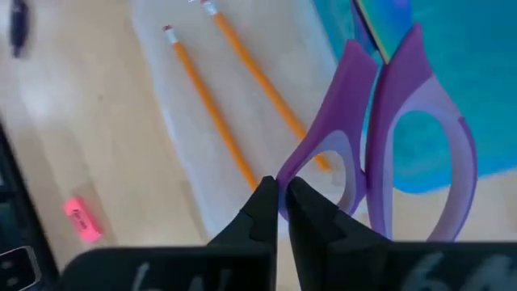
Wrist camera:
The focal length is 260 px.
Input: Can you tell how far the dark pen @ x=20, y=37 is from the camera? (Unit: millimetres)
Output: Looks like 285mm.
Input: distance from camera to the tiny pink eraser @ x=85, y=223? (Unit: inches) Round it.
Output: 11in, roughly.
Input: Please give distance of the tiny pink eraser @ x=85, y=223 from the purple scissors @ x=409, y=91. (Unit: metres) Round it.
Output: Estimated: 0.31m.
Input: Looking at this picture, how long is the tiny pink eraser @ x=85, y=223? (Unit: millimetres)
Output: Maybe 52mm.
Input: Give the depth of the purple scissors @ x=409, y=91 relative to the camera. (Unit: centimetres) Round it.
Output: Estimated at 8cm.
